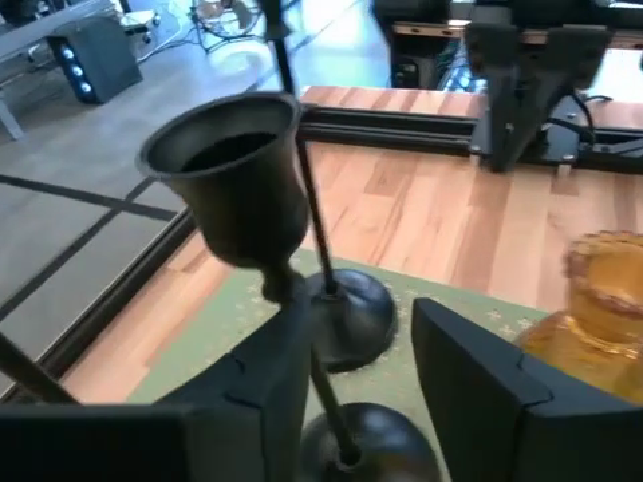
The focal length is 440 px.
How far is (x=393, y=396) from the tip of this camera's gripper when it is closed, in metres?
0.135

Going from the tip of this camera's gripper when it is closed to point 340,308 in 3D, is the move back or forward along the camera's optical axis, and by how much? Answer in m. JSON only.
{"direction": "forward", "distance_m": 0.129}

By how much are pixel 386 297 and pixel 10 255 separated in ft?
8.236

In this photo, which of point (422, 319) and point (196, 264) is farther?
point (196, 264)

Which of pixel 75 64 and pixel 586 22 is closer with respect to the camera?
pixel 586 22

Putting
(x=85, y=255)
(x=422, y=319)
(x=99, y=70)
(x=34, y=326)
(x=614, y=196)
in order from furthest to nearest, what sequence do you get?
(x=99, y=70)
(x=85, y=255)
(x=34, y=326)
(x=614, y=196)
(x=422, y=319)

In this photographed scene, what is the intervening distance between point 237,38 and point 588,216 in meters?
4.275

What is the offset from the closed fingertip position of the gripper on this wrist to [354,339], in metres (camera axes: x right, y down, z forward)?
(0.007, 0.033, 0.125)

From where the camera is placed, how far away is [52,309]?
1.844 meters

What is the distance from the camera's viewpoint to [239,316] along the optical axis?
0.278 metres

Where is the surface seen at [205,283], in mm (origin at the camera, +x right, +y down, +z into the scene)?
(-135, 49, 505)

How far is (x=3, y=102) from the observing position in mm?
3175

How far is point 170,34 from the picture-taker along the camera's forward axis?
445.0cm

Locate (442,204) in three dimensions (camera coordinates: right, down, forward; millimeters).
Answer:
(153, -46, 545)

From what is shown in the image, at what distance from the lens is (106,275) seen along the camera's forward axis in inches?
77.04

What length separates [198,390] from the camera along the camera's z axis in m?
0.062

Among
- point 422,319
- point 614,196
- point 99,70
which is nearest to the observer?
point 422,319

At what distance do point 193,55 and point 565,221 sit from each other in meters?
4.250

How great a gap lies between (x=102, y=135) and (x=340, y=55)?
74.60 inches

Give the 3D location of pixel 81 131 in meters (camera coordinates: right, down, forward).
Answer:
(-1.761, -0.799, 3.175)

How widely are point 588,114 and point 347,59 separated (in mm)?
3077

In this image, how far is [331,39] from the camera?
12.309 feet

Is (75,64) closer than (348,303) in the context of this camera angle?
No

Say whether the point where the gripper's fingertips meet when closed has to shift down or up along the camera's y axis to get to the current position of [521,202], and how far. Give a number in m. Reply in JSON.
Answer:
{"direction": "up", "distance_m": 0.066}

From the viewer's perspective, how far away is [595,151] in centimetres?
53.9

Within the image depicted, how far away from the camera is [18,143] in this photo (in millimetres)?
3159

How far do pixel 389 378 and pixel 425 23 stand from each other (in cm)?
20.8
